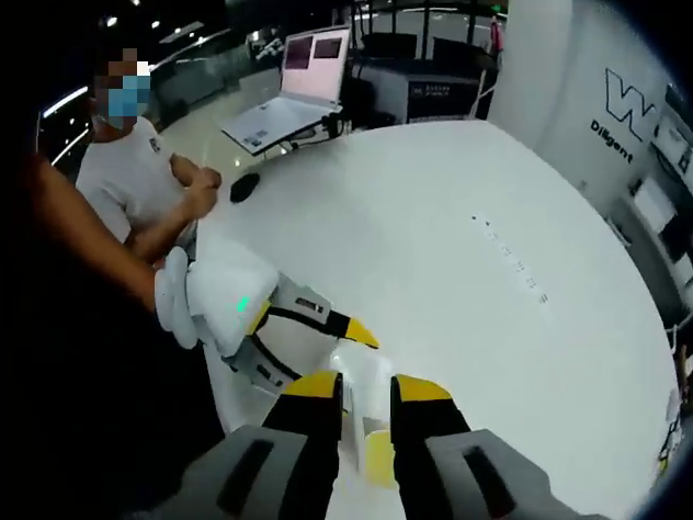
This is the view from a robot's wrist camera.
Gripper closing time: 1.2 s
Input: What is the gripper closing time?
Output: 1.2 s
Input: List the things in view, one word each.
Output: table, laptop, person, gripper, wall, mouse
Input: What is the Euclidean distance between the mouse at <245, 188> and point <308, 235>, in centimetres? A rough figure will do.
Output: 20 centimeters
Input: checking depth order, the mouse at <245, 188> or point <506, 100> nearer the camera?
Output: the mouse at <245, 188>
Input: Could you estimate how far point <518, 308> is from the camera, in centimetres? A rough figure will do.
Output: 32 centimeters
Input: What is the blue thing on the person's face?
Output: a face mask
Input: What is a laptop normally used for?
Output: It is used for computing tasks such as typing, browsing and running programs.
Input: Of point <220, 377> and point <308, 235>, which lies nearer to the camera?
Output: point <220, 377>
